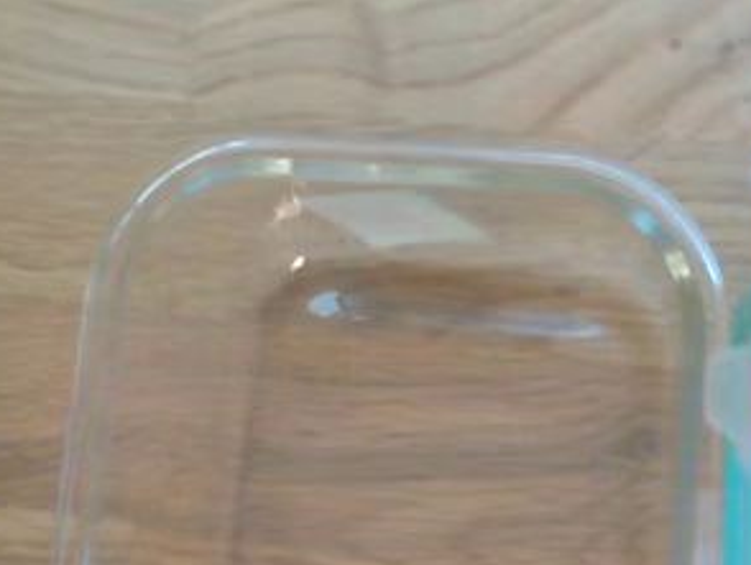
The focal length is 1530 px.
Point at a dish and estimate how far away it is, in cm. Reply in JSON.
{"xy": [381, 512], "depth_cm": 34.5}
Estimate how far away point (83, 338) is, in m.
0.370
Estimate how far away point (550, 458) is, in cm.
33.7
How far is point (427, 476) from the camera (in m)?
0.344
